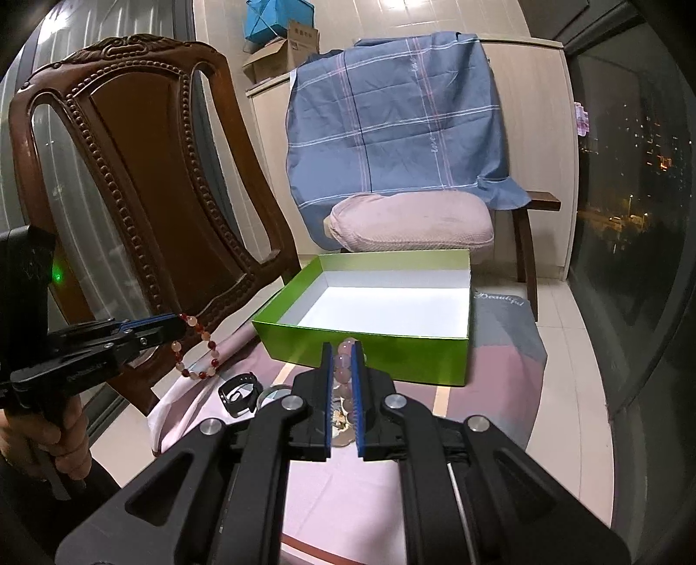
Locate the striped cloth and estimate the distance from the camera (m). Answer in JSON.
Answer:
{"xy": [392, 478], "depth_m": 0.193}

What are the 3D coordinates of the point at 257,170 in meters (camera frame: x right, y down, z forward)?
(-0.159, -0.208, 0.447)

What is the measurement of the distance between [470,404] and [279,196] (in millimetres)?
1455

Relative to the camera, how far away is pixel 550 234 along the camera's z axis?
0.919 m

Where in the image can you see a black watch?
[239,393]

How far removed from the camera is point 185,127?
12.66 inches

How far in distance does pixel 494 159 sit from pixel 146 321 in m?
1.118

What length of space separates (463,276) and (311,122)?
3.370ft

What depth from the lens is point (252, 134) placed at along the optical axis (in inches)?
49.40

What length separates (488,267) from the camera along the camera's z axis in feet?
3.786

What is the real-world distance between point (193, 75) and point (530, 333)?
27.78 inches

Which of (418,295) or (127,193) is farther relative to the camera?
(418,295)

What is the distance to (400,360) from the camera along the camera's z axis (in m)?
0.276

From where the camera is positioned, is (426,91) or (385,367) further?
(426,91)

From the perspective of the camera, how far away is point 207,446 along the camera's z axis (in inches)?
1.98

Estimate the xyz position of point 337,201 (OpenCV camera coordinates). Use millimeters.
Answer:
(-23, -322, 1030)

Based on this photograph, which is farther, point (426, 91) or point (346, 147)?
point (346, 147)

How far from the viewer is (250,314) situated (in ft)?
1.497

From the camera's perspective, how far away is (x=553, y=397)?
0.566 meters
